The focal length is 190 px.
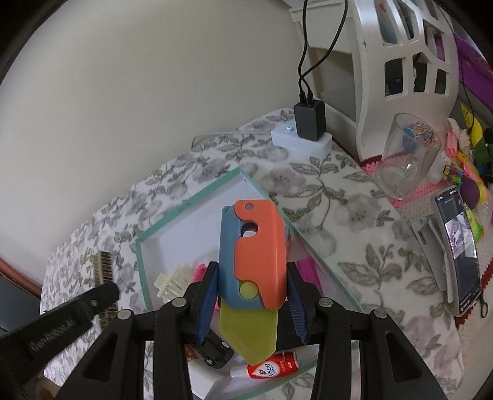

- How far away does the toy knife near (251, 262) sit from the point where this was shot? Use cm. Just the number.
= 10.7
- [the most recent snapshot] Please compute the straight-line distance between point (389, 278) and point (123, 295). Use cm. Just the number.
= 43.2
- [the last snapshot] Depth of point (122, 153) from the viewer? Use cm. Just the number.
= 42.7
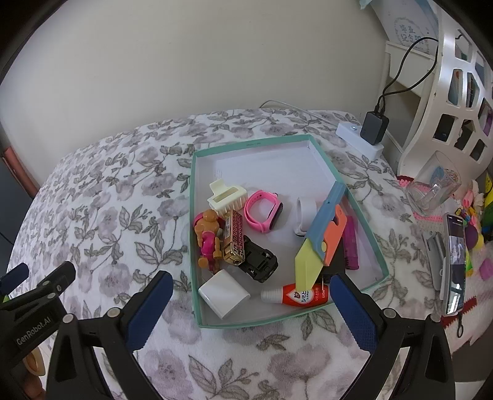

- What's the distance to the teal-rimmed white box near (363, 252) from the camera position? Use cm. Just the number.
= 22.6
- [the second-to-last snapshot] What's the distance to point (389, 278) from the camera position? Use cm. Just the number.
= 17.5
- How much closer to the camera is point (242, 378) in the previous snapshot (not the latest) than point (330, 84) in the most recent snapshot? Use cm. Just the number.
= 26.4
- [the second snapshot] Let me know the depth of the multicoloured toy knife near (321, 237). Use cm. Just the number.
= 17.6
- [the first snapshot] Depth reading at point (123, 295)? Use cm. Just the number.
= 28.2
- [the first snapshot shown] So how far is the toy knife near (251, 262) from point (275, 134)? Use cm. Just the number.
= 30.5
